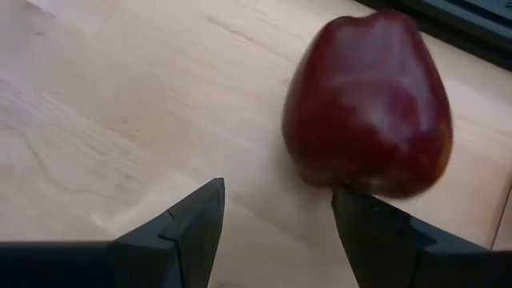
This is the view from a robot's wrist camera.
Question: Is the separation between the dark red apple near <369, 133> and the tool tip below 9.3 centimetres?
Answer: yes

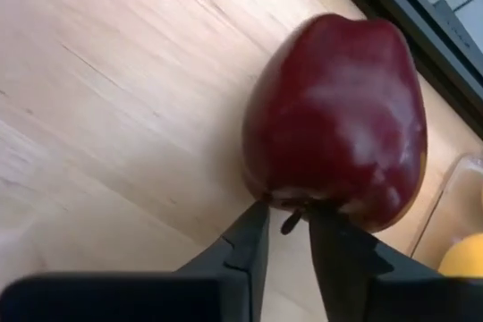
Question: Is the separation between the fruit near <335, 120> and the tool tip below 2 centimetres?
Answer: no

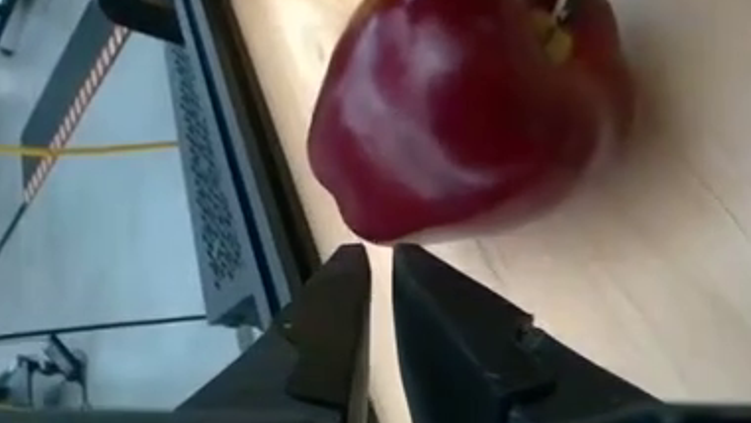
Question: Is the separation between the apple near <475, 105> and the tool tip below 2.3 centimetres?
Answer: no

